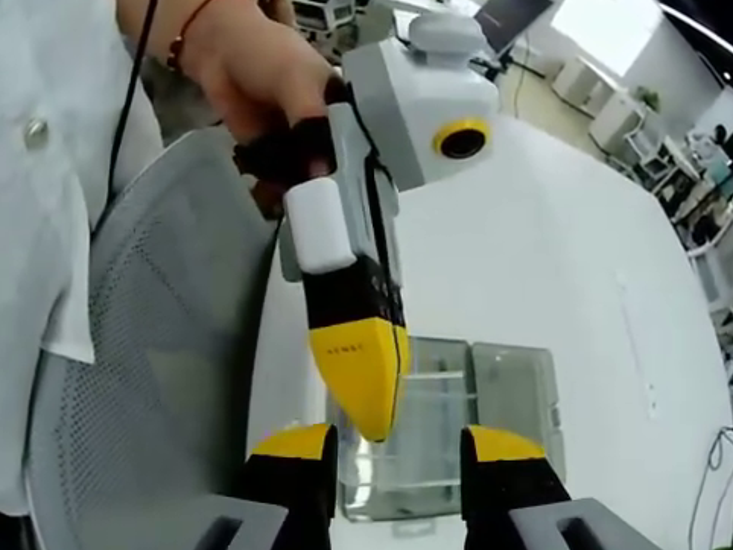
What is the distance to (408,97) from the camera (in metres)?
0.114

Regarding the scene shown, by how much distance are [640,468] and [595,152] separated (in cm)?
360.5

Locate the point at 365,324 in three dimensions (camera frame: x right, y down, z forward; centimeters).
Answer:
(0.0, 1.6, 10.6)

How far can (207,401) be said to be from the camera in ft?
0.788

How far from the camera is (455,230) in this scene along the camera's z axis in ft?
1.389

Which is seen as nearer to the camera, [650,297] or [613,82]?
[650,297]

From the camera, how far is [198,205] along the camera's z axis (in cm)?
24.1

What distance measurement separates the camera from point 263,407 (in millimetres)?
258

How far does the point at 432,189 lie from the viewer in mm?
456

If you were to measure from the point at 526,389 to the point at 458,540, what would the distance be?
0.174 metres

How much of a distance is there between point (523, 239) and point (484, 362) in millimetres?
244

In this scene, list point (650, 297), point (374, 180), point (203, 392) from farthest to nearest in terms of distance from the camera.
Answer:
point (650, 297) → point (203, 392) → point (374, 180)

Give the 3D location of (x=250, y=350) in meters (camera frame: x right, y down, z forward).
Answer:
(-0.117, 0.074, 0.301)

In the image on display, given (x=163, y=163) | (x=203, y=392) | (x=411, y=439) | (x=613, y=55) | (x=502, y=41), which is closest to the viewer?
(x=163, y=163)

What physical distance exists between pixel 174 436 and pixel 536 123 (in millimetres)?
3351

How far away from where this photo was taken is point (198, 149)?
0.738 ft

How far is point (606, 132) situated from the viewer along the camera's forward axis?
2.635 m

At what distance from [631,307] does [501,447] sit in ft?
1.891

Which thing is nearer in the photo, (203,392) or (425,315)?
(203,392)

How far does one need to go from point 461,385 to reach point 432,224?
0.220 metres

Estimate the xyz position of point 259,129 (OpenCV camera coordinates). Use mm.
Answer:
(-56, -73, 145)

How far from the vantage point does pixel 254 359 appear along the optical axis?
0.988 feet

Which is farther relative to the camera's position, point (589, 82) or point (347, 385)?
point (589, 82)
